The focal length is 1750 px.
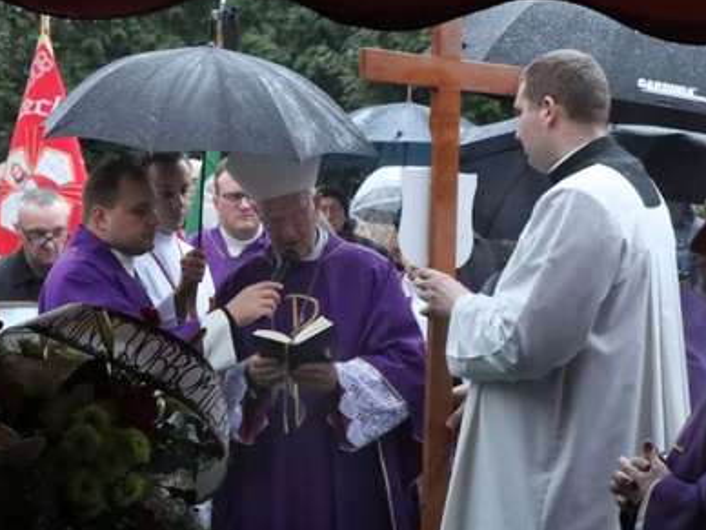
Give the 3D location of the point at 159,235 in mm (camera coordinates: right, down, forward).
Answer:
(-749, -113, 6735)

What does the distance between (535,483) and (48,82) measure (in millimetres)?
6182

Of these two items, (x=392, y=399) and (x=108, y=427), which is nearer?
(x=108, y=427)

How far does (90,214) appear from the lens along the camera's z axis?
237 inches

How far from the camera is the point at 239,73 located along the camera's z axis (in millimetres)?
6189

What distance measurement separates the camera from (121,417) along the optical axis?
2.90 meters

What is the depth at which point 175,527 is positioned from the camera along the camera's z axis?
299 centimetres

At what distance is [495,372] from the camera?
5.35m

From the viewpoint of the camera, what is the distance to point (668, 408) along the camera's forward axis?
17.7 feet

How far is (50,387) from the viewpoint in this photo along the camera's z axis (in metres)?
2.89

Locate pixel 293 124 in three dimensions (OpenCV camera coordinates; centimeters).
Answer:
(-20, -48, 595)

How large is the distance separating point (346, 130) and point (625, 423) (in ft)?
5.03

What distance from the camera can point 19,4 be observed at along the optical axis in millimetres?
3959

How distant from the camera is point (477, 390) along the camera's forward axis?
5.59 metres

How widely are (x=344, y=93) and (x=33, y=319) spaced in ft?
73.9

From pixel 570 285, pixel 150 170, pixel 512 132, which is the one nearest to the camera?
pixel 570 285

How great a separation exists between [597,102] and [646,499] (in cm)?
174

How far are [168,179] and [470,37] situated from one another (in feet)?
5.65

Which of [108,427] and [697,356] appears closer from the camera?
[108,427]

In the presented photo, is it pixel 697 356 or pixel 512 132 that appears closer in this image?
pixel 697 356

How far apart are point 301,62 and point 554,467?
2047 cm

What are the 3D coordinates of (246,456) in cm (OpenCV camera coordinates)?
(-37, 66, 606)

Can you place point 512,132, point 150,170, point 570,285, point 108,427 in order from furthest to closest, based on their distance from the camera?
1. point 512,132
2. point 150,170
3. point 570,285
4. point 108,427
